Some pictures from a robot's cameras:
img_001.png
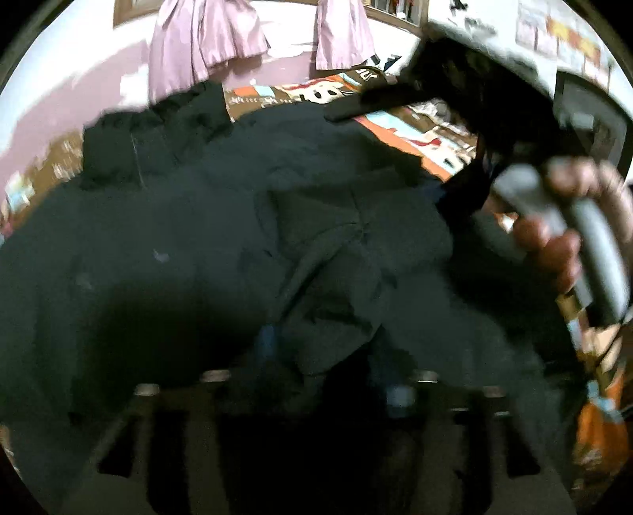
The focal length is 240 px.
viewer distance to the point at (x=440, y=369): 12.2cm.
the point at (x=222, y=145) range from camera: 25.4cm.
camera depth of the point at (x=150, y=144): 22.0cm.
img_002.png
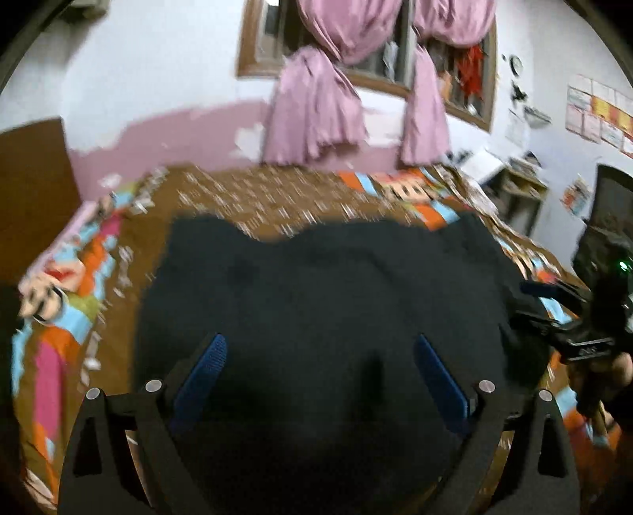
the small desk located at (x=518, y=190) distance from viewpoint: 118.2cm.
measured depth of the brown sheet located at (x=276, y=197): 74.9cm.
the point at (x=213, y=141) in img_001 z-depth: 26.4cm.
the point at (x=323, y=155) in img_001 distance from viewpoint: 22.8cm.
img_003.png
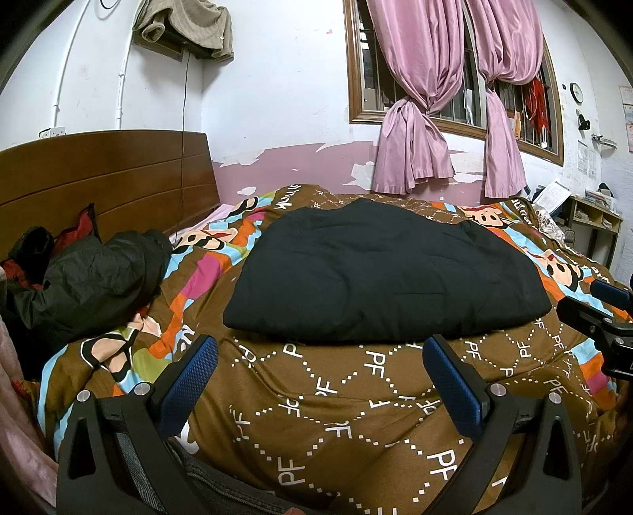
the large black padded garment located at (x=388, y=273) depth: 28.2cm.
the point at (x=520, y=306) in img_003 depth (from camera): 27.4cm.
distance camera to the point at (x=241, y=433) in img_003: 19.8cm.
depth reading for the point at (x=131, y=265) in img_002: 37.8cm.
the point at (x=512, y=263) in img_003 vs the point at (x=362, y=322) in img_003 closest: The point at (x=362, y=322) in img_003.
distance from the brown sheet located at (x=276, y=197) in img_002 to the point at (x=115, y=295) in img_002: 55.4cm.
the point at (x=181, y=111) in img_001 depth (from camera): 22.3cm.
